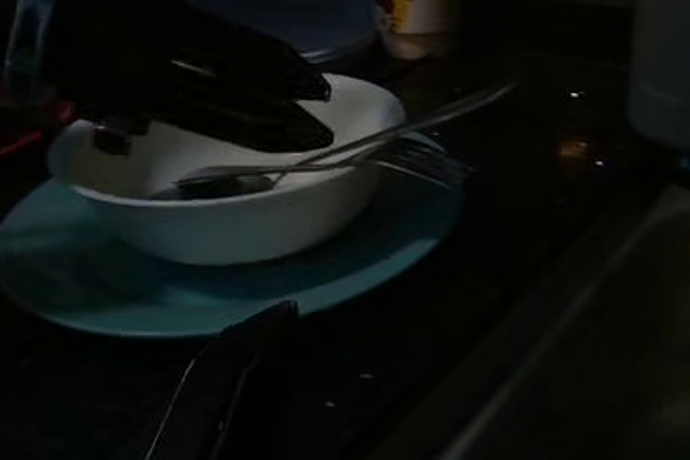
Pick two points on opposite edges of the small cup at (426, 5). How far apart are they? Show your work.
True span: about 7.5 cm
Edges: (375, 5), (464, 5)
Span in pixels = 464 - 375 = 89 px
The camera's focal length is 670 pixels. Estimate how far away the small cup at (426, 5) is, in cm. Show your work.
Depth = focal length * true span / span in pixels = 670 * 7.5 / 89 = 56.5 cm
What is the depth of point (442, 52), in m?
0.585
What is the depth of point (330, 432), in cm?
22.0
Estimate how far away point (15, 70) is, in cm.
23.7
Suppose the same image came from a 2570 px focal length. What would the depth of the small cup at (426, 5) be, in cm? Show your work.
Depth = focal length * true span / span in pixels = 2570 * 7.5 / 89 = 216.6 cm
